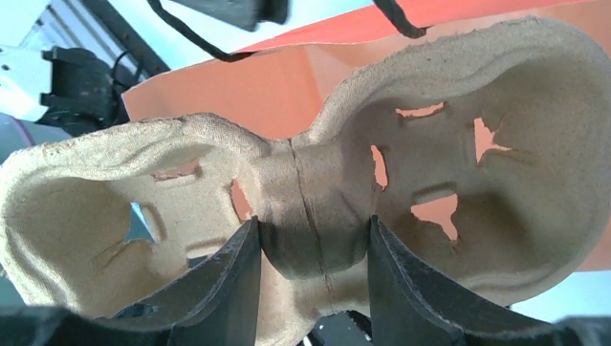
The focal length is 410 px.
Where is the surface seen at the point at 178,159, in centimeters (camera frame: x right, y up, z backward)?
(-4.2, 0.5, -13.9)

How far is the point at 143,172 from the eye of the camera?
0.439 ft

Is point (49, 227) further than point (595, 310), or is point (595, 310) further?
point (595, 310)

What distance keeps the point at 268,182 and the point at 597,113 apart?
0.354 ft

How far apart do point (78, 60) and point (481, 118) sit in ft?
1.417

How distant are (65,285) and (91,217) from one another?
25mm

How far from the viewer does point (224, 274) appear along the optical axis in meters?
0.093

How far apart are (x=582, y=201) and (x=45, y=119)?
1.556 ft

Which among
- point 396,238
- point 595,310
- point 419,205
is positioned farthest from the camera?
point 595,310

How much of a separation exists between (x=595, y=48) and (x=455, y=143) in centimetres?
5.3

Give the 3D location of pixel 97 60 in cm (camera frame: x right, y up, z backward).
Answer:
(-22.7, 12.2, -45.8)

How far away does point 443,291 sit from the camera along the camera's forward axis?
0.082 meters

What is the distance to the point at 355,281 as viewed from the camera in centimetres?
15.0

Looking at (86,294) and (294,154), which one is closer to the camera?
(294,154)

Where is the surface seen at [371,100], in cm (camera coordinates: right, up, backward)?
(2.0, 2.2, -12.5)

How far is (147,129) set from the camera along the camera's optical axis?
12.6cm

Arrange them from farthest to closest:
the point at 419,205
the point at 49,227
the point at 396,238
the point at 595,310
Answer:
the point at 595,310 → the point at 419,205 → the point at 49,227 → the point at 396,238

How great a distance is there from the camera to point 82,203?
5.86 inches

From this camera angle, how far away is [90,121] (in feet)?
1.474

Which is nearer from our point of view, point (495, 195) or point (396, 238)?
point (396, 238)

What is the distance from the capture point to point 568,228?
0.147 m

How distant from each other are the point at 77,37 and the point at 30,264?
24.37 inches

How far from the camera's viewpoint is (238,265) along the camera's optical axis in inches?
3.91
